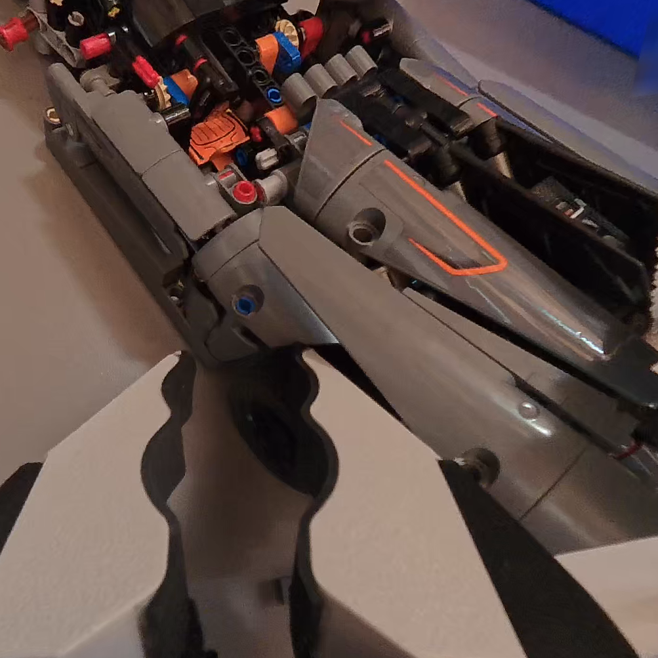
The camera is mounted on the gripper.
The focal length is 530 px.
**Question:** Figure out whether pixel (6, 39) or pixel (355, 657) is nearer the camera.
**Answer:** pixel (355, 657)

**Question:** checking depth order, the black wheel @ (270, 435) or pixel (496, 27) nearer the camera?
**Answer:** the black wheel @ (270, 435)

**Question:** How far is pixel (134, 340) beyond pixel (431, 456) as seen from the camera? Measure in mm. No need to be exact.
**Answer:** 76 mm

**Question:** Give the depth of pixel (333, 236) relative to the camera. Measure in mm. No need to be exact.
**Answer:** 139 mm

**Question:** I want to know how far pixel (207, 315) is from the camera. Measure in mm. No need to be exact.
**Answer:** 160 mm

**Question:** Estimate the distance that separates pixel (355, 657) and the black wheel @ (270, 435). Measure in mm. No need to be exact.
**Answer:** 95 mm

